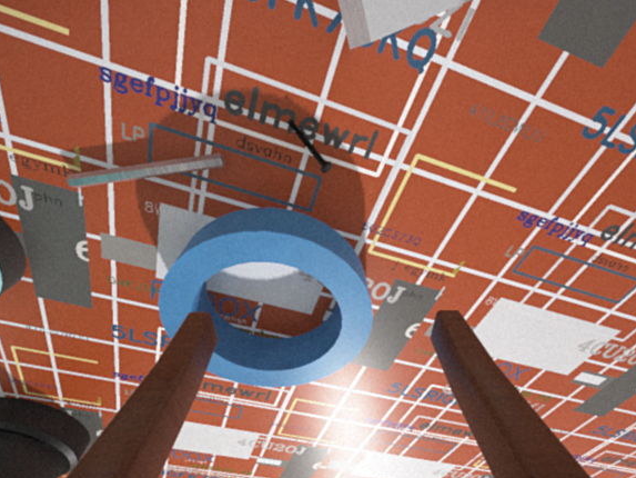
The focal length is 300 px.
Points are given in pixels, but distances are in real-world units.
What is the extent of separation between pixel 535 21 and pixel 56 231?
226mm

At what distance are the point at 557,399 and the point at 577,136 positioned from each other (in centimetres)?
20.7

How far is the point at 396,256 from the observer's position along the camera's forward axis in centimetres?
16.0

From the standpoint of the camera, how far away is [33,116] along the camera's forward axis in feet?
0.41

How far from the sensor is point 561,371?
0.689ft

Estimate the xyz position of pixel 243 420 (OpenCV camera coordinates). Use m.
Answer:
(-0.060, 0.149, 0.239)

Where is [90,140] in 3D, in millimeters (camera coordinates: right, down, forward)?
(-97, -41, 130)

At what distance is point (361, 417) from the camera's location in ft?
0.78

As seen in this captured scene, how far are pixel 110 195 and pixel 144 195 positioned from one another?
0.053ft

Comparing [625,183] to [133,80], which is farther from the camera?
[625,183]

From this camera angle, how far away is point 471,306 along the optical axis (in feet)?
0.58

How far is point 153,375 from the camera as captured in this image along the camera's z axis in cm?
7.8

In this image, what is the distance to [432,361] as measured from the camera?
204 millimetres

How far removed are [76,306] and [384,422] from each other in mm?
237

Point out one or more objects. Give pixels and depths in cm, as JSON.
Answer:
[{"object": "bolt", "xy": [311, 147], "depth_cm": 12.8}]

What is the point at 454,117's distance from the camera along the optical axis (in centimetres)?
12.6
